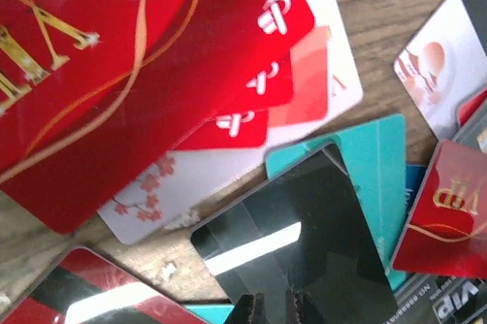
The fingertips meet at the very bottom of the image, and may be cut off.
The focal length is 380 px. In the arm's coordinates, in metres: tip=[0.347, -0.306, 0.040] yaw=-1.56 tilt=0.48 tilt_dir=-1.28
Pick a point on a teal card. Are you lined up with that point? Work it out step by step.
Teal card: at (372, 146)
Going straight down, the gripper lands at: (236, 264)
Gap right in the picture ≈ 0.050 m
Gap up in the picture ≈ 0.032 m
Picture right, in the arm's axes = (cos(yaw), sin(yaw)) = (cos(-1.56), sin(-1.56)) = (0.011, -1.000)
Picture up, in the arm's axes = (-sin(yaw), cos(yaw)) = (1.000, 0.011)
Move = gap right × picture right + gap up × picture up = 0.050 × (0.011, -1.000) + 0.032 × (1.000, 0.011) = (0.033, -0.050) m
New position = tip + move = (0.347, -0.306) + (0.033, -0.050) = (0.380, -0.356) m
Length of the move = √(0.033² + (-0.050)²) = 0.060 m
Lined up (within 0.02 m)? 0.060 ≥ 0.02, so no
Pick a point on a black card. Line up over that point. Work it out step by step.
Black card: at (296, 234)
Going straight down, the gripper lands at: (236, 264)
Gap right in the picture ≈ 0.021 m
Gap up in the picture ≈ 0.007 m
Picture right, in the arm's axes = (cos(yaw), sin(yaw)) = (cos(-1.56), sin(-1.56)) = (0.011, -1.000)
Picture up, in the arm's axes = (-sin(yaw), cos(yaw)) = (1.000, 0.011)
Move = gap right × picture right + gap up × picture up = 0.021 × (0.011, -1.000) + 0.007 × (1.000, 0.011) = (0.007, -0.021) m
New position = tip + move = (0.347, -0.306) + (0.007, -0.021) = (0.354, -0.327) m
Length of the move = √(0.007² + (-0.021)²) = 0.022 m
Lined up to begin with (within 0.02 m)? 0.022 ≥ 0.02, so no
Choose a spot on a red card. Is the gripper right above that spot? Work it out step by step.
Red card: at (475, 214)
Going straight down, the gripper lands at: (236, 264)
Gap right in the picture ≈ 0.106 m
Gap up in the picture ≈ -0.002 m
Picture right, in the arm's axes = (cos(yaw), sin(yaw)) = (cos(-1.56), sin(-1.56)) = (0.011, -1.000)
Picture up, in the arm's axes = (-sin(yaw), cos(yaw)) = (1.000, 0.011)
Move = gap right × picture right + gap up × picture up = 0.106 × (0.011, -1.000) + (-0.002) × (1.000, 0.011) = (-0.001, -0.106) m
New position = tip + move = (0.347, -0.306) + (-0.001, -0.106) = (0.346, -0.412) m
Length of the move = √((-0.001)² + (-0.106)²) = 0.106 m
Lined up (within 0.02 m)? 0.106 ≥ 0.02, so no
